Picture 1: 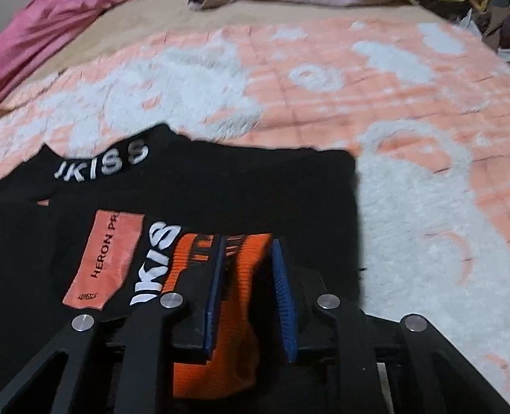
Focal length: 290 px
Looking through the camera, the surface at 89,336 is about 2.4 inches away.
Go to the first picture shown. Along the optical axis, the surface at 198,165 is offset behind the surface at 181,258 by 2.3 inches.
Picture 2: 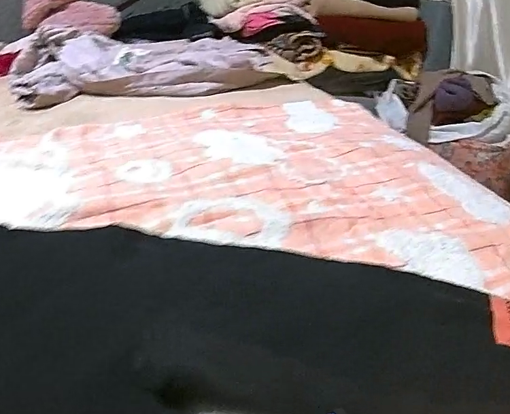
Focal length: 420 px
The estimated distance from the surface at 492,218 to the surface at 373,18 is 58.2 inches.
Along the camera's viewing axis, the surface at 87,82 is 32.8 inches out.
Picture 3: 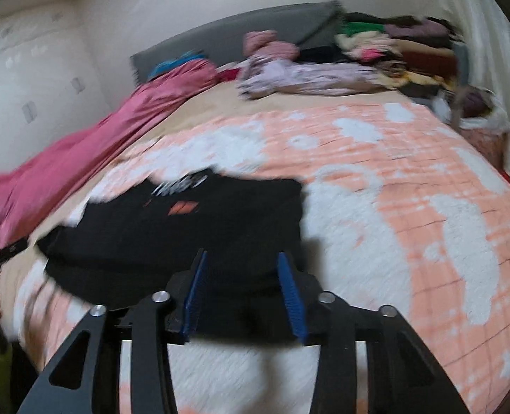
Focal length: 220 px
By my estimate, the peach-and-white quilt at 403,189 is 9.4 inches from the camera.
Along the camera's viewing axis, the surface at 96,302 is 7.8 inches out.
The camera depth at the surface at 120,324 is 2.5 inches.
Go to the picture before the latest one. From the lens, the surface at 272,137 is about 22.4 inches away.
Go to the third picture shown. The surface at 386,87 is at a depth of 24.0 inches.
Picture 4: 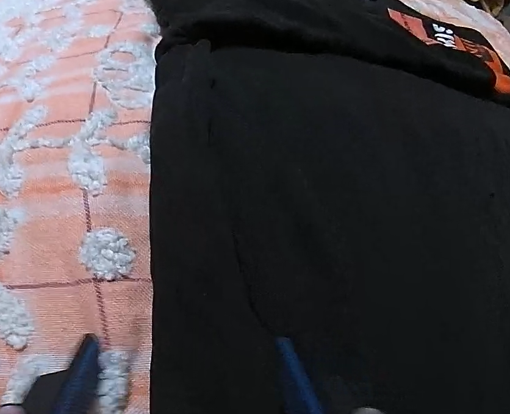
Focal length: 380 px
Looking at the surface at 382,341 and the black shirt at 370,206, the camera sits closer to the surface at 382,341.
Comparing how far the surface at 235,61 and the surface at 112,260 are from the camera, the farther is the surface at 235,61.
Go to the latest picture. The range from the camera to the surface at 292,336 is 4.4 inches.
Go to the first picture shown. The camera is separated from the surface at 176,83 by 12.8 inches.
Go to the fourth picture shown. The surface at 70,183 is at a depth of 5.3 inches.
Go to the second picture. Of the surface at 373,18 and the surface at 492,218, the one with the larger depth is the surface at 373,18.
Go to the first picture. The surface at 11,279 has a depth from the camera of 5.7 inches.
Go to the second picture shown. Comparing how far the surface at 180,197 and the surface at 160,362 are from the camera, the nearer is the surface at 160,362.
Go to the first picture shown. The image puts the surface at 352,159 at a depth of 7.3 inches.
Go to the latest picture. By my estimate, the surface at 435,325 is 5.0 inches from the camera.
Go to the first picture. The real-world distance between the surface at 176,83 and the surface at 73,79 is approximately 10.3 inches.
